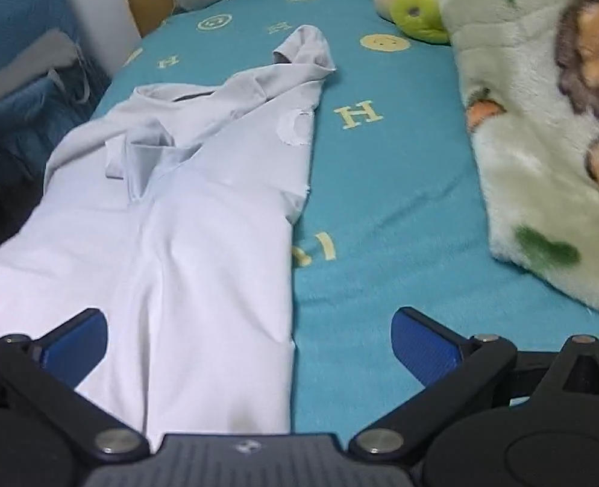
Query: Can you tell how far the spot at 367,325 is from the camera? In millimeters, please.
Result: 257 millimeters.
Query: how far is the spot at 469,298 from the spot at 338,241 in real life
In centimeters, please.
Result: 10.0 centimeters.
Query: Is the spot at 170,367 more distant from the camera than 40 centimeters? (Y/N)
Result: N.
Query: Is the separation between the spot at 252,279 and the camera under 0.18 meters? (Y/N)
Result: N.
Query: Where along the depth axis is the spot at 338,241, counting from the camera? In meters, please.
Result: 0.309 meters.
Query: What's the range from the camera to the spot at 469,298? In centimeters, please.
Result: 25.4 centimeters.
